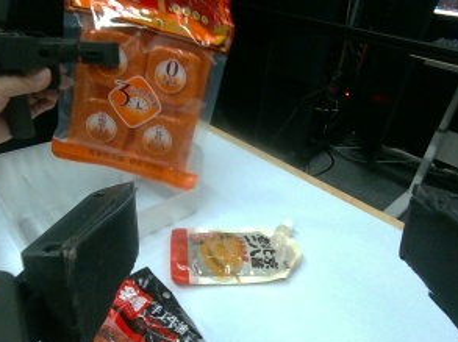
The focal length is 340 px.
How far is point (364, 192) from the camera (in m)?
1.734
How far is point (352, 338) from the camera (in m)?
0.346
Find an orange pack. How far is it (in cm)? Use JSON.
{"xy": [138, 105], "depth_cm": 40.4}
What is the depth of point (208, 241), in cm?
41.9
